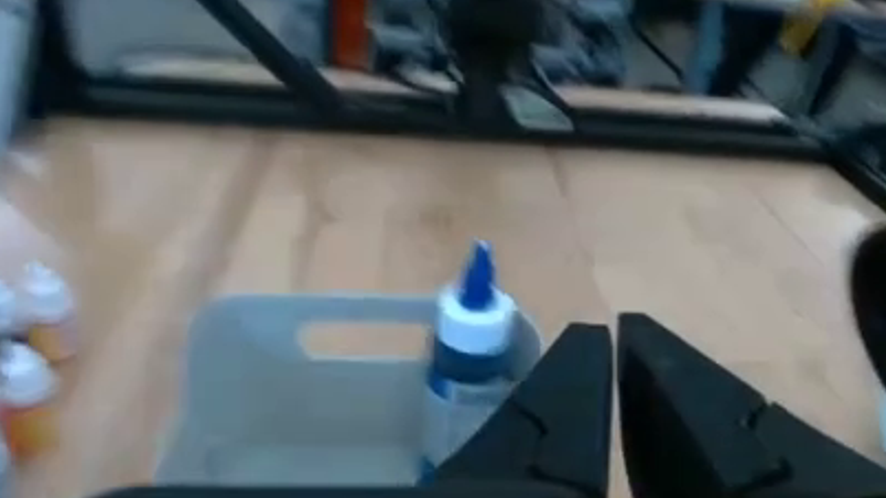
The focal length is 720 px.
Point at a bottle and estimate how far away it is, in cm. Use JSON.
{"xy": [468, 371], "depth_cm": 27.1}
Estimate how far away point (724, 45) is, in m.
2.60
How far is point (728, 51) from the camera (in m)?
2.61
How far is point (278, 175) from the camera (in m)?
0.55
